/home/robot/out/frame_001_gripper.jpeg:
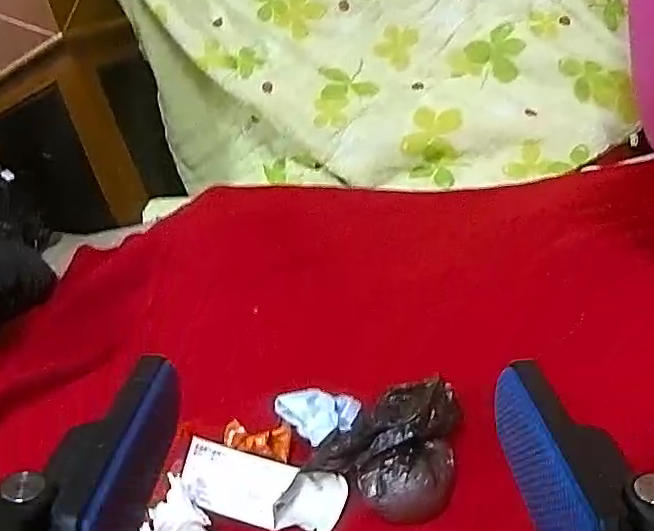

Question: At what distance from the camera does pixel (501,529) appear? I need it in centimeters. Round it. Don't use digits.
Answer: thirty centimetres

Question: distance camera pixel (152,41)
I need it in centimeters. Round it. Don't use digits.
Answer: one hundred fourteen centimetres

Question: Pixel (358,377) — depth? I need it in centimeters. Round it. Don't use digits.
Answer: forty-nine centimetres

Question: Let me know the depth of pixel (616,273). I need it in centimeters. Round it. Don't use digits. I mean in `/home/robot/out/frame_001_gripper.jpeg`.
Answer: forty-six centimetres

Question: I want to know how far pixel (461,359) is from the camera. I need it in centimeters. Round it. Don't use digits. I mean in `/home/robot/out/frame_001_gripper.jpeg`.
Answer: forty-six centimetres

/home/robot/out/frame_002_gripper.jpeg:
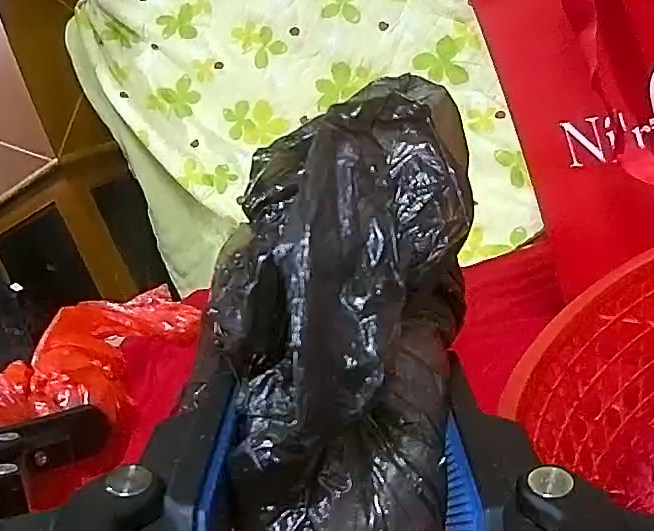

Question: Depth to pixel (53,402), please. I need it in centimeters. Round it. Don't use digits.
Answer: twenty-one centimetres

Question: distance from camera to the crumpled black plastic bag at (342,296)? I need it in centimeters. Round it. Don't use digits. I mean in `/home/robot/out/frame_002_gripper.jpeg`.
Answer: ten centimetres

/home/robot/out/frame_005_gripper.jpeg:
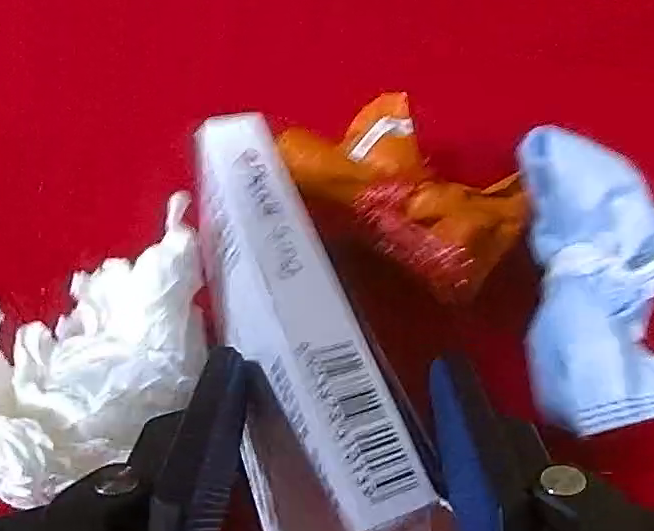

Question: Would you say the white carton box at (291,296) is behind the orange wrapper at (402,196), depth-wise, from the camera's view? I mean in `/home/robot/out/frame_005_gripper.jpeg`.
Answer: no

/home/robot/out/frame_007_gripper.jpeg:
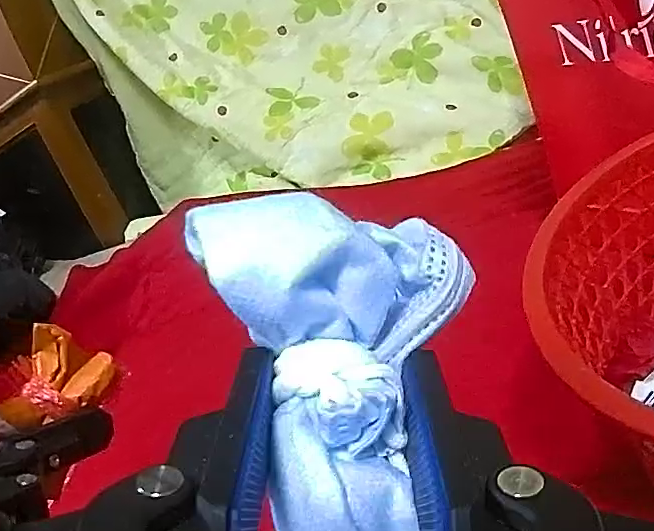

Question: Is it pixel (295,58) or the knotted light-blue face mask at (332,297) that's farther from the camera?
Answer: pixel (295,58)

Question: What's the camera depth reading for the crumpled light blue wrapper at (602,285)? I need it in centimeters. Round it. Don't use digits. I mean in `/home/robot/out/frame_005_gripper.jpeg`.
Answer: thirteen centimetres

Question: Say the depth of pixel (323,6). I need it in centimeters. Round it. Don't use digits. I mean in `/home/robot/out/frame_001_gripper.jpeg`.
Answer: ninety-nine centimetres

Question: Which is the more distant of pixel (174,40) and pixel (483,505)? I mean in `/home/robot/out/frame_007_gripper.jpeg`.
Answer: pixel (174,40)

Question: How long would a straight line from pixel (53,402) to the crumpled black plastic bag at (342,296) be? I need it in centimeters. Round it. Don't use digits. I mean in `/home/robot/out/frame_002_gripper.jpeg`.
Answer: sixteen centimetres

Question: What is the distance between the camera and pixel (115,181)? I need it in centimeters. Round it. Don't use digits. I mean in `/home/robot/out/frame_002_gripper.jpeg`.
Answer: one hundred thirty-three centimetres

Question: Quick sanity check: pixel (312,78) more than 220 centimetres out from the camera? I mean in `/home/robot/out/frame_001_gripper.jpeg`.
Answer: no

